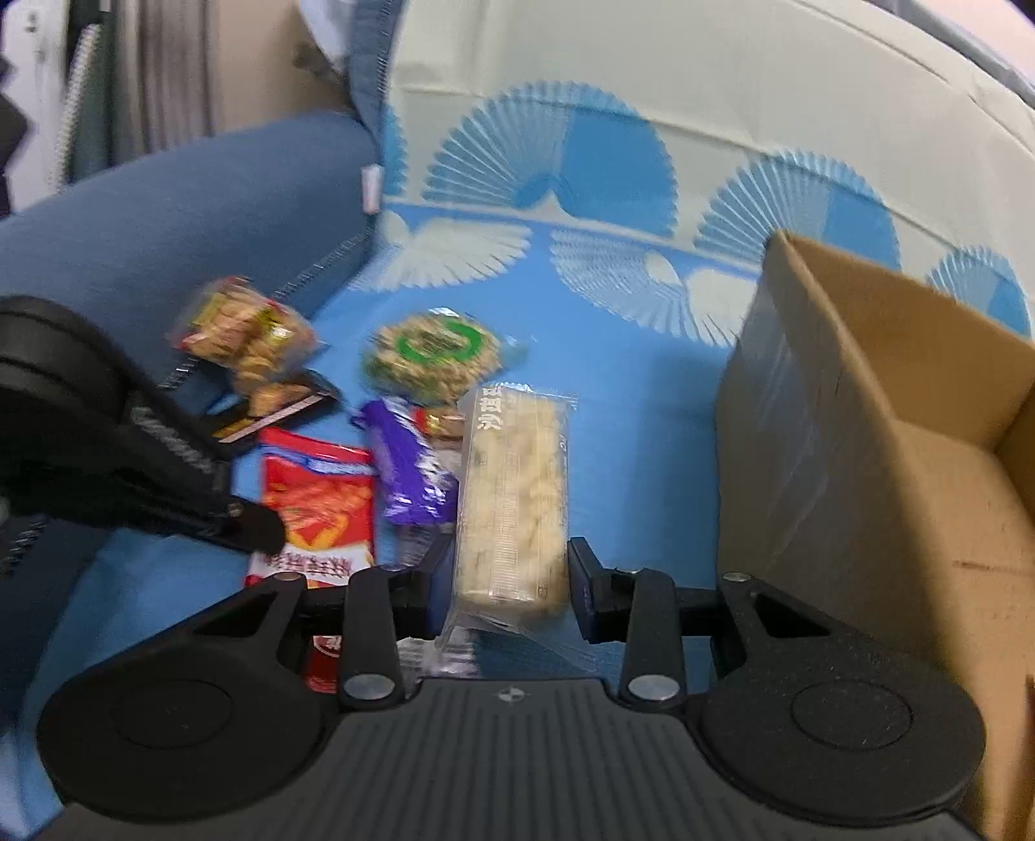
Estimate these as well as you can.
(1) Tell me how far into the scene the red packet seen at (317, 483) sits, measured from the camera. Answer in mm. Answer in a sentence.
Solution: Measured from the camera, the red packet seen at (317, 483) is 227 mm away.
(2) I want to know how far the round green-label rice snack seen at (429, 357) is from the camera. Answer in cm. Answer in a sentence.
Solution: From where the picture was taken, the round green-label rice snack seen at (429, 357) is about 29.1 cm away.
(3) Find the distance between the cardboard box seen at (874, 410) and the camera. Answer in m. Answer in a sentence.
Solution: The camera is separated from the cardboard box seen at (874, 410) by 0.102 m.
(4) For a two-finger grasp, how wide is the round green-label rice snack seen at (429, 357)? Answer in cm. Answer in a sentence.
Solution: The real-world width of the round green-label rice snack seen at (429, 357) is close to 8.8 cm.
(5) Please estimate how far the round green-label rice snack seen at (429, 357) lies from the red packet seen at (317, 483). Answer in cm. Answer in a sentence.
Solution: distance from the round green-label rice snack seen at (429, 357) to the red packet seen at (317, 483) is roughly 10.6 cm
